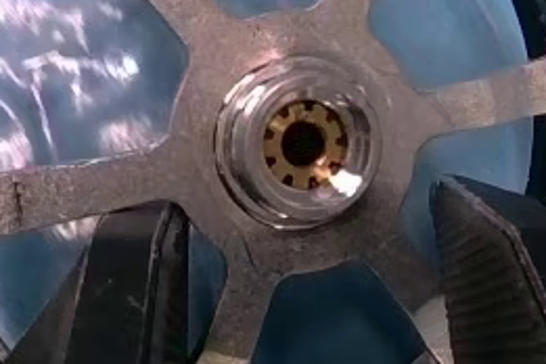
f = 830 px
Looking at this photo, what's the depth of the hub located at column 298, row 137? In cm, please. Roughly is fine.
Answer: 9 cm
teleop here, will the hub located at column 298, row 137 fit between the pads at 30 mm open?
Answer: Yes
